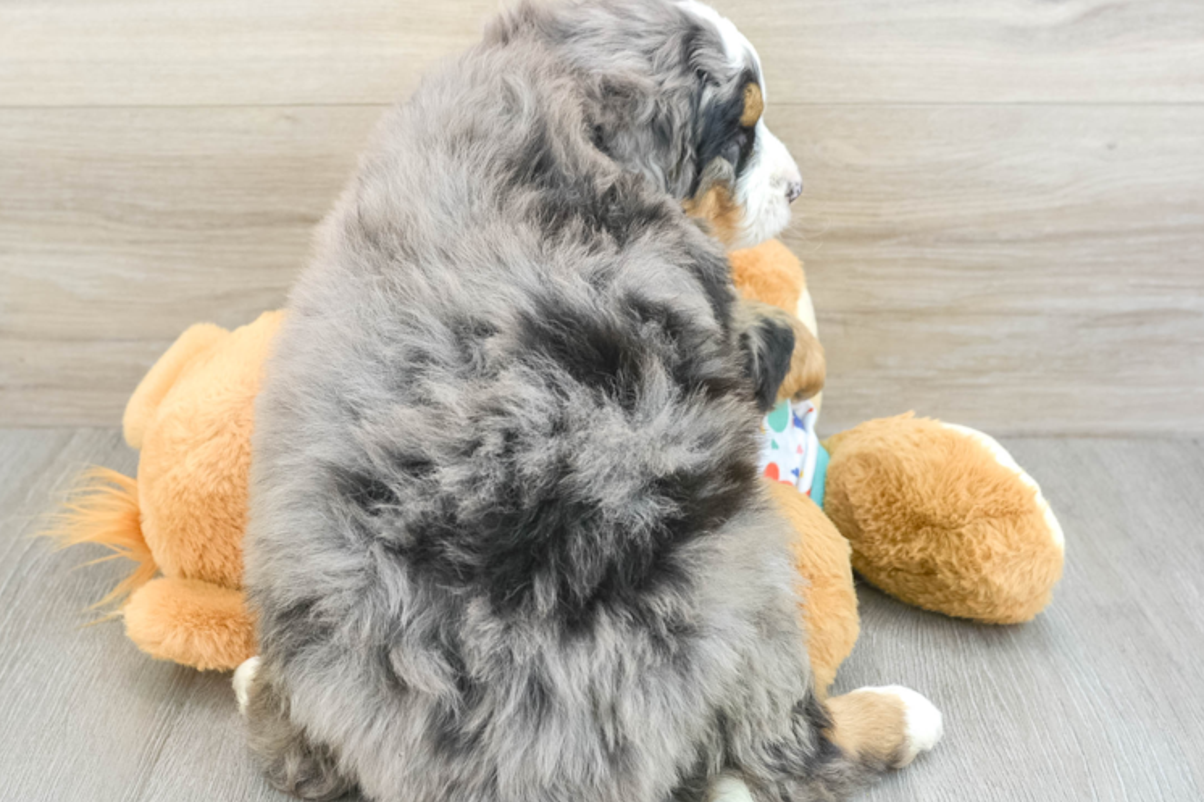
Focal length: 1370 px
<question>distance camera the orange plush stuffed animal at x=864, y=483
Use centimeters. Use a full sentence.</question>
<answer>Seen from the camera, the orange plush stuffed animal at x=864, y=483 lies at a depth of 55.1 cm.</answer>
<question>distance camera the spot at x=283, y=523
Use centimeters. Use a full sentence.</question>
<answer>Seen from the camera, the spot at x=283, y=523 lies at a depth of 42.3 cm.</answer>
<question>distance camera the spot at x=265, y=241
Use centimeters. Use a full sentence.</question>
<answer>Seen from the camera, the spot at x=265, y=241 lies at a depth of 65.3 cm.</answer>
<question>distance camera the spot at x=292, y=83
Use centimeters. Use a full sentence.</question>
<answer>Seen from the camera, the spot at x=292, y=83 lies at a depth of 62.3 cm.</answer>
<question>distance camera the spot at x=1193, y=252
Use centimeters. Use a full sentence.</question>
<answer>Seen from the camera, the spot at x=1193, y=252 lies at a depth of 63.4 cm.</answer>
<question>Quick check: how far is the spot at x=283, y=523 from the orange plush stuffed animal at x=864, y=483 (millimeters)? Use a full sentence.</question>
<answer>The distance of the spot at x=283, y=523 from the orange plush stuffed animal at x=864, y=483 is about 246 mm.</answer>
